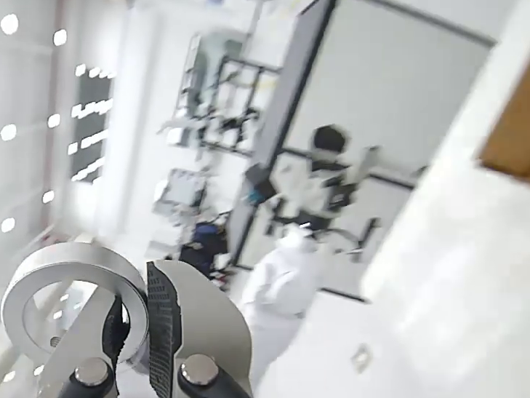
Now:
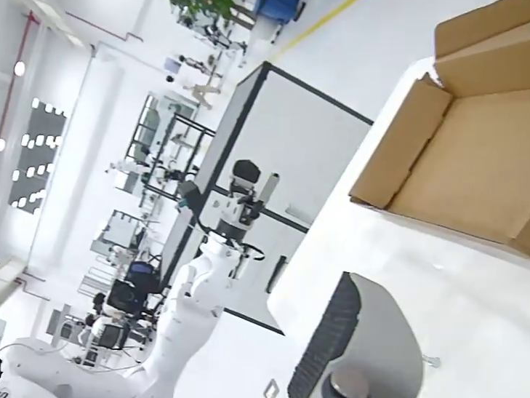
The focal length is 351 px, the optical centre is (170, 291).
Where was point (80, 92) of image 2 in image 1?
[122, 49]
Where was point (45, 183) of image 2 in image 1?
[101, 151]
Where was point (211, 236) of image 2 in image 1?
[292, 227]
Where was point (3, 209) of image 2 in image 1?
[66, 184]
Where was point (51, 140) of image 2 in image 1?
[102, 106]
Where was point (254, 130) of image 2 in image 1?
[329, 73]
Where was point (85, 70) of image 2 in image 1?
[124, 24]
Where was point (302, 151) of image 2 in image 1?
[389, 89]
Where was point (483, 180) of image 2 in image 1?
out of view
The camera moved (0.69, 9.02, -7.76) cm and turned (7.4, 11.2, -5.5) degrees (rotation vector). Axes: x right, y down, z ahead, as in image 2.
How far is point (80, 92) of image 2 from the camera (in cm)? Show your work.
Same point in image 1: (122, 49)
Lens distortion: too large to triangulate
Estimated depth: about 542.3 cm
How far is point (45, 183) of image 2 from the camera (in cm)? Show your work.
Same point in image 1: (101, 151)
Lens distortion: small
With the camera's turn undone = (101, 151) rotated by (-7.4, -11.2, 5.5) degrees = (43, 186)
Shift in y = 186 - 183 = 3 px, too small to triangulate
Estimated depth: about 580.9 cm
